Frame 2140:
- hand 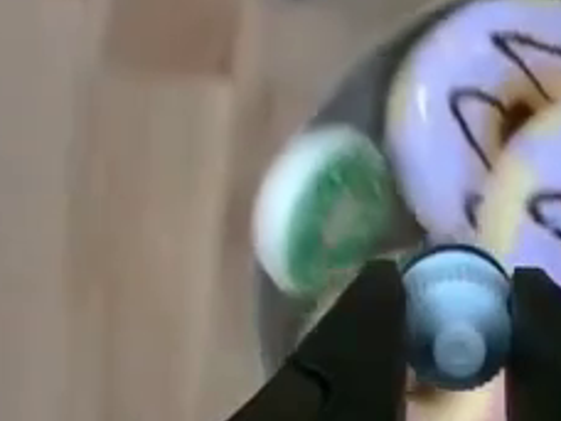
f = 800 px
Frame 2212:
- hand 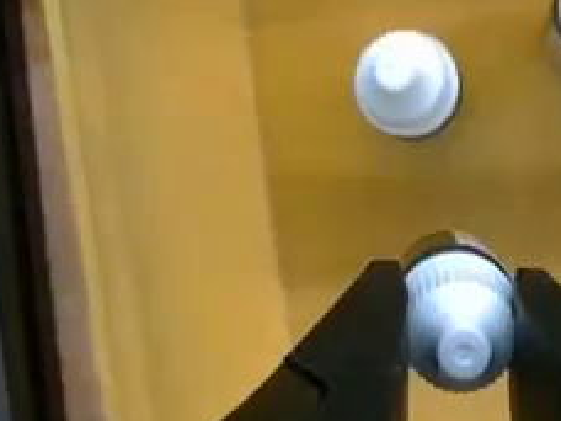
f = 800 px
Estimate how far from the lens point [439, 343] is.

0.093 meters.

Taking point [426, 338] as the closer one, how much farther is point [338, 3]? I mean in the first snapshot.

0.147 meters.

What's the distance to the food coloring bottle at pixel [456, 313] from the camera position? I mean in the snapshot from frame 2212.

0.094 meters.

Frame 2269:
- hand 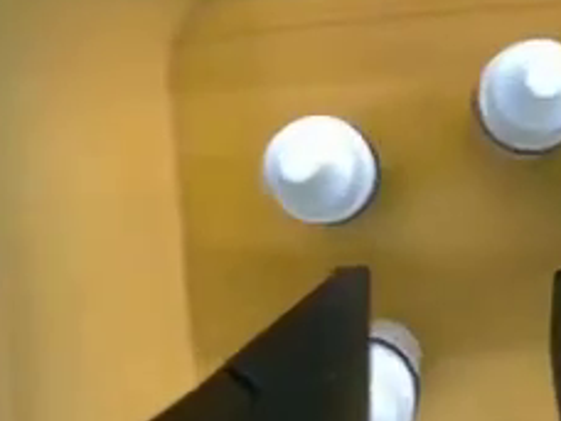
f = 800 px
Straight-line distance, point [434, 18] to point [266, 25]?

0.035 meters.

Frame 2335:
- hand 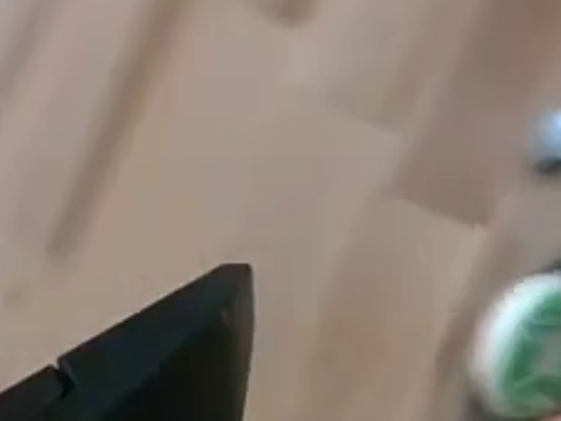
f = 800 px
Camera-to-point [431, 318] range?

0.282 meters.

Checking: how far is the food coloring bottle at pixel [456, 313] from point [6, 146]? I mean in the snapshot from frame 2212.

0.115 meters.

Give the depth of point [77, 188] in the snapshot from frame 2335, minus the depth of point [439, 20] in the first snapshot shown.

0.067 meters.

